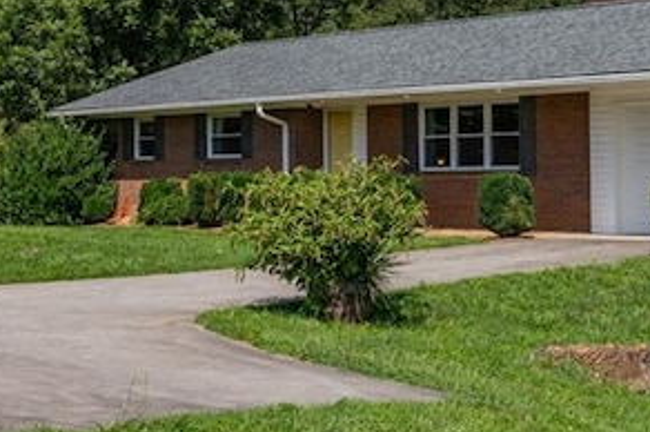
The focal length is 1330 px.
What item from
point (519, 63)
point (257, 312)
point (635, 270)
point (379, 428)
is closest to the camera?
point (379, 428)

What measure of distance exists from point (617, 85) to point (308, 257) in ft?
35.4

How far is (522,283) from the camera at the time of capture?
50.7 ft

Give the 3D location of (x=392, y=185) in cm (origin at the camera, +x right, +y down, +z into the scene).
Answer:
(63, -28, 1229)

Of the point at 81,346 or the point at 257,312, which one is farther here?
the point at 257,312

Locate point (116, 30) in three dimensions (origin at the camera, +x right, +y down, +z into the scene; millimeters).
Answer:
(-5791, -5202, 37587)

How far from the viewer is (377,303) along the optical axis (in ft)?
42.4

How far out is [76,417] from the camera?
297 inches

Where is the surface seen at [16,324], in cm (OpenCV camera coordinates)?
(-267, 93, 1200)

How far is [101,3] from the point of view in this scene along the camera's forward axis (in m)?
36.5

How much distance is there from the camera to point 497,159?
23.8 meters

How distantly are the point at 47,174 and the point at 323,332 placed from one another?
19.9m

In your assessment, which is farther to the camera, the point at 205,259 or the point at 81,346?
the point at 205,259

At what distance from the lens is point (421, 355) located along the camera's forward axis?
35.8 feet

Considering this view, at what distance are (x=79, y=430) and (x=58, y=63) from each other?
29.1 m

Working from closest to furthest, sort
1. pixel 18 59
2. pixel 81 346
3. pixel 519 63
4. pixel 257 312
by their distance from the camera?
pixel 81 346
pixel 257 312
pixel 519 63
pixel 18 59

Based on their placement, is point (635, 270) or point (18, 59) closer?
point (635, 270)

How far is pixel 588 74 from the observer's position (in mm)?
20913

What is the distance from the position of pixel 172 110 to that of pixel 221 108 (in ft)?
5.28

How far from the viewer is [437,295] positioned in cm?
1445

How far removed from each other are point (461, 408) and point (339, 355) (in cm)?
204

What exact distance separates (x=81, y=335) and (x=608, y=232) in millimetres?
12609

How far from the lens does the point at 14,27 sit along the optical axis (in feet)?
117
